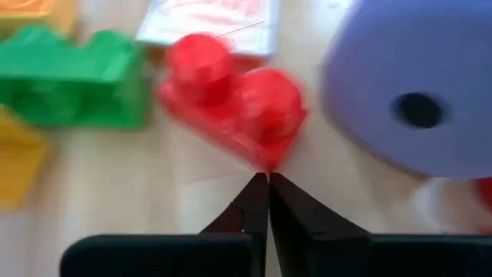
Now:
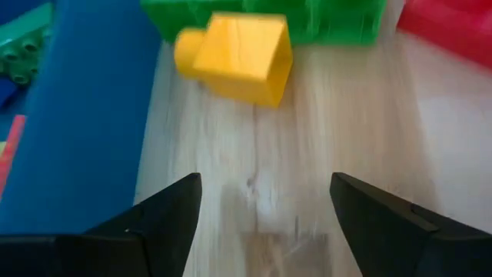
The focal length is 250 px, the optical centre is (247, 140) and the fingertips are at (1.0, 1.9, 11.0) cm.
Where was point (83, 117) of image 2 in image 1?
out of view
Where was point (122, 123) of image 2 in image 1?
out of view
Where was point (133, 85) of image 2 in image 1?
out of view
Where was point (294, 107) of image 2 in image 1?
[43, 199]
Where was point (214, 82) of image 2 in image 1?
out of view
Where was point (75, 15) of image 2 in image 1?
out of view
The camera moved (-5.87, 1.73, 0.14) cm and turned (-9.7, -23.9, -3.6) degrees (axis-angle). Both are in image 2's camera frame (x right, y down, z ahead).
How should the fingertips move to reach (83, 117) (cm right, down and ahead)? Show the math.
Match in image 1: out of view, so can't triangulate
Depth ≈ 10.7 cm
Right of the camera = (x - centre x) * depth / focal length = (83 - 247) * 10.7 / 250 = -7.0 cm
Down from the camera = (y - centre y) * depth / focal length = (117 - 140) * 10.7 / 250 = -1.0 cm
Offset = (right, down, depth) - fingertips = (-7.0, -1.0, 10.7) - (1.0, 1.9, 11.0) = (-8.0, -2.9, -0.3) cm
Would closing now pinch that exact spot? no
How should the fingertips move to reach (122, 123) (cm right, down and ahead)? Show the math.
Match in image 1: out of view, so can't triangulate
Depth ≈ 13.1 cm
Right of the camera = (x - centre x) * depth / focal length = (122 - 247) * 13.1 / 250 = -6.5 cm
Down from the camera = (y - centre y) * depth / focal length = (123 - 140) * 13.1 / 250 = -0.9 cm
Offset = (right, down, depth) - fingertips = (-6.5, -0.9, 13.1) - (1.0, 1.9, 11.0) = (-7.5, -2.8, 2.1) cm
Would closing now pinch that exact spot? no
